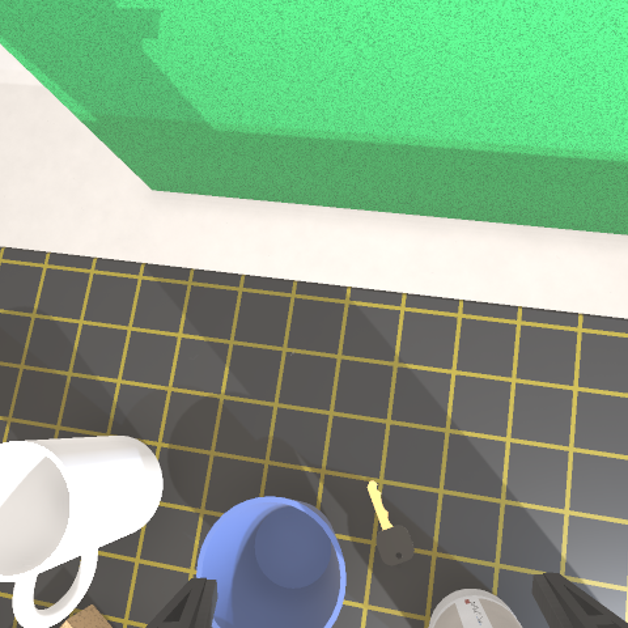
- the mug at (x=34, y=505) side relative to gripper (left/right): Left.
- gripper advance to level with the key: 0.238 metres.
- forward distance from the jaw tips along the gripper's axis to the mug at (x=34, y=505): 0.235 metres.
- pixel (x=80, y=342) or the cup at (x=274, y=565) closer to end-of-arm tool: The cup at (x=274, y=565).
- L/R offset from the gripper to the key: 0.039 metres to the right.
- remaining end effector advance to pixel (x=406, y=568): 0.231 metres.
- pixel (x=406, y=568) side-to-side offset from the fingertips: 0.049 metres to the right.
